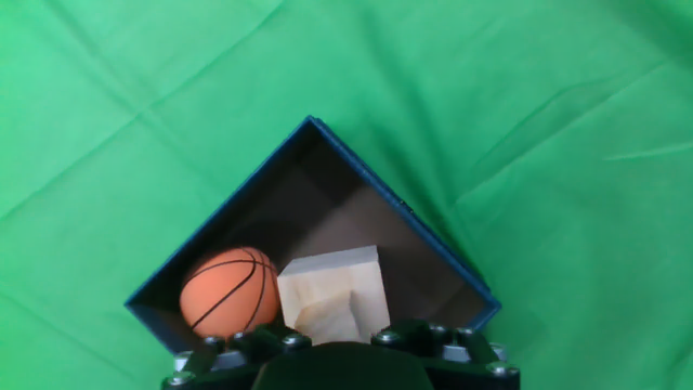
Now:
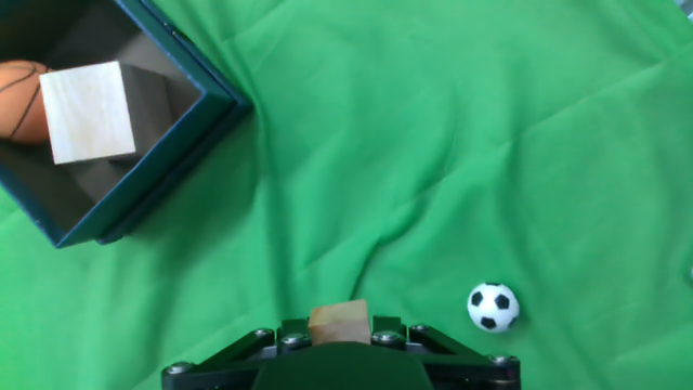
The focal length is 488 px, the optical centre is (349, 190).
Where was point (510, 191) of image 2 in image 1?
out of view
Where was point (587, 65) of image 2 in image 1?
out of view
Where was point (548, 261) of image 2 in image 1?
out of view
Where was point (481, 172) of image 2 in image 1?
out of view
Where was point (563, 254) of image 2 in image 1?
out of view
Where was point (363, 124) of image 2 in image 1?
[603, 295]
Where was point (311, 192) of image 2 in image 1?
[545, 372]
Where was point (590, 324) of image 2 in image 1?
out of view
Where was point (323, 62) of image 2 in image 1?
[556, 228]
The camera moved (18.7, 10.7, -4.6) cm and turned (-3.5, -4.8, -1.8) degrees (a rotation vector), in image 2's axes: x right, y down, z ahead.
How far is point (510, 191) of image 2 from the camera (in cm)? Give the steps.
Same point in image 1: out of view, so can't triangulate
Estimated depth ≈ 35.9 cm
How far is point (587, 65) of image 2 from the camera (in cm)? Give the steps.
Same point in image 1: out of view, so can't triangulate
Estimated depth ≈ 34.7 cm
